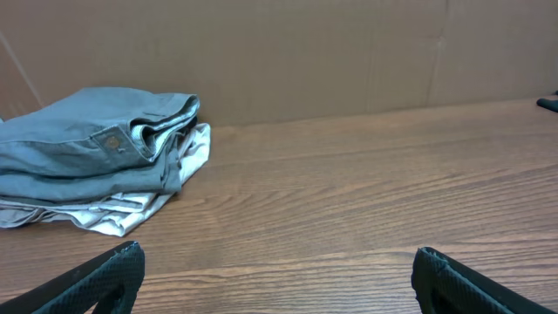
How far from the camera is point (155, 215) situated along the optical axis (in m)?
0.377

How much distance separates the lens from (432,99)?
629mm

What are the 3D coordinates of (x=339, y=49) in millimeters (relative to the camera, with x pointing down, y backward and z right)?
(-211, -549, 115)

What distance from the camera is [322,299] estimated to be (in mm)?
258

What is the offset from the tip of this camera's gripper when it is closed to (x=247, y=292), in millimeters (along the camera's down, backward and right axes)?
(95, -174, -31)

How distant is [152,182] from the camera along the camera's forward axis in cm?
36.0

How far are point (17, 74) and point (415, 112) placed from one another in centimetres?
78.7

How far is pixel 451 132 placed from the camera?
521mm

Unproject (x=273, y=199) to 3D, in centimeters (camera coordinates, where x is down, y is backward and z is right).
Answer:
(5.7, -39.0, -1.0)

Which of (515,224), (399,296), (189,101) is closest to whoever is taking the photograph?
(399,296)

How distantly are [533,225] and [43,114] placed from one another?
664 mm

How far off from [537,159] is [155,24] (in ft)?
2.160

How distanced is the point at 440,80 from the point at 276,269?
550 millimetres

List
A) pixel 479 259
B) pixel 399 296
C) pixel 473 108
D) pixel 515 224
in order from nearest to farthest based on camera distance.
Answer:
1. pixel 399 296
2. pixel 479 259
3. pixel 515 224
4. pixel 473 108

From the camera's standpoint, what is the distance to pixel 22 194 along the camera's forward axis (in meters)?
0.334

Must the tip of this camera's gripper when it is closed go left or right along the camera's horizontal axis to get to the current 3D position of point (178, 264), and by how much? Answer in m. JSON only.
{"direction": "left", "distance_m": 0.109}

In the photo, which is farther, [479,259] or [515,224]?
[515,224]

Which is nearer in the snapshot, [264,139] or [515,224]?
[515,224]

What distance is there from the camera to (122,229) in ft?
1.138

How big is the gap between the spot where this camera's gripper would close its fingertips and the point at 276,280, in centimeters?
20.3

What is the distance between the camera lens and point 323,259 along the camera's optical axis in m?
0.297

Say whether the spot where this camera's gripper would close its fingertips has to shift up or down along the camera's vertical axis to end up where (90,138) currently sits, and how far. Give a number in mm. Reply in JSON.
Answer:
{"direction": "up", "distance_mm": 58}

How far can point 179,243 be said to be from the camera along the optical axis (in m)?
0.329

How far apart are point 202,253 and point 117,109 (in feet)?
0.960

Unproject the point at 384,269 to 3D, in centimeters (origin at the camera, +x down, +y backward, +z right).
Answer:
(11.1, -28.1, 10.4)

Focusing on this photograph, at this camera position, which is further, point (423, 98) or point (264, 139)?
point (423, 98)

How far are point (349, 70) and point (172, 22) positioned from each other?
13.56 inches
